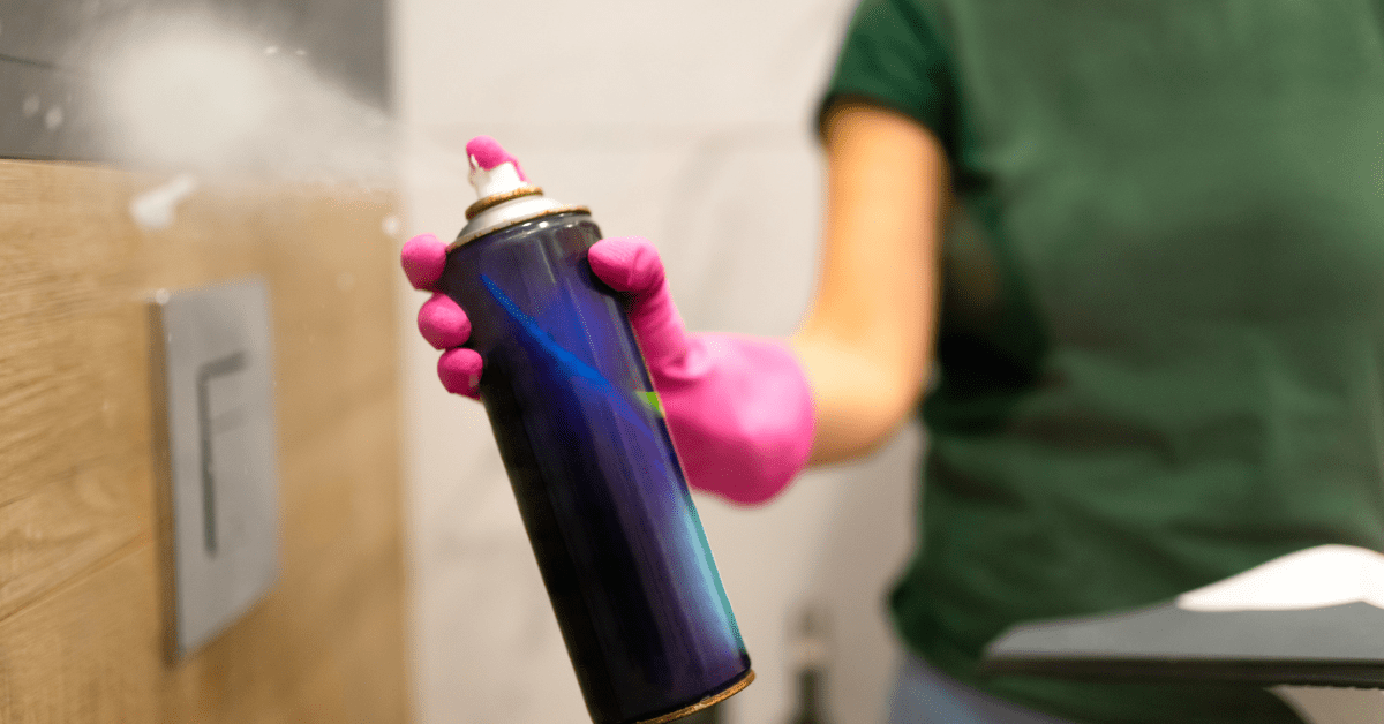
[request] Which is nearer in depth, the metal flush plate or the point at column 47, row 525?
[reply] the point at column 47, row 525
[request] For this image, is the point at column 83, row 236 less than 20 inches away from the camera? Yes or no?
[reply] yes
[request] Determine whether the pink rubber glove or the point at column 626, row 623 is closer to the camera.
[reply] the point at column 626, row 623
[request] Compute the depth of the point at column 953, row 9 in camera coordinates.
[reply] ~22.2 inches
